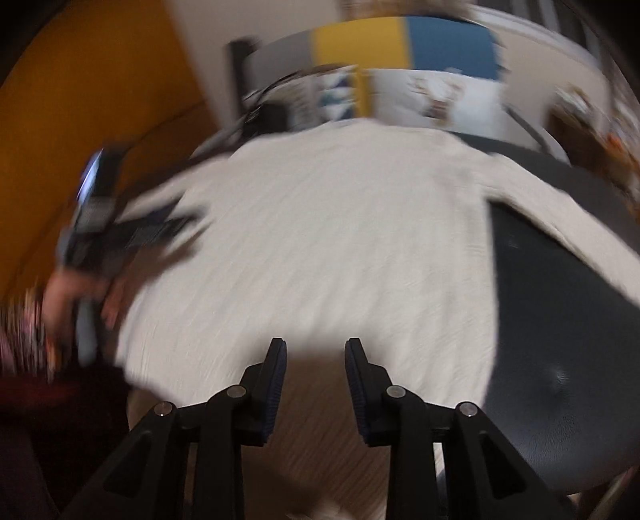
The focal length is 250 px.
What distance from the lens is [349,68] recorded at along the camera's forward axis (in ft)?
2.179

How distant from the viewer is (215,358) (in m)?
0.173

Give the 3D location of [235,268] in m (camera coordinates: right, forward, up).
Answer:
(-0.078, 0.230, 0.011)

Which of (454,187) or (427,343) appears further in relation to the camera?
(454,187)

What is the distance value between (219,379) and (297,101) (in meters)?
1.000

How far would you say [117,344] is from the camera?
0.195 metres

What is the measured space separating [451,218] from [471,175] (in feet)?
0.325

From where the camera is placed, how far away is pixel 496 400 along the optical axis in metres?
0.114

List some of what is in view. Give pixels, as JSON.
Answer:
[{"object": "dark counter", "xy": [560, 320]}]

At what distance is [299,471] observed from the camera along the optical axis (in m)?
0.116

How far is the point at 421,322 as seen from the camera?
15.8cm

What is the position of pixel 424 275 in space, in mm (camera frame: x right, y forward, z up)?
(85, 181, 3)

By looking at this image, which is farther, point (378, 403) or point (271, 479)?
point (271, 479)

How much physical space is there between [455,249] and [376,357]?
11.8 centimetres

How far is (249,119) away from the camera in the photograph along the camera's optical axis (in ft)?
2.826

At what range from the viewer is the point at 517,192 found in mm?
214

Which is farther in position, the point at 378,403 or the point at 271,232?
the point at 271,232

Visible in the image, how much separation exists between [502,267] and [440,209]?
87 millimetres
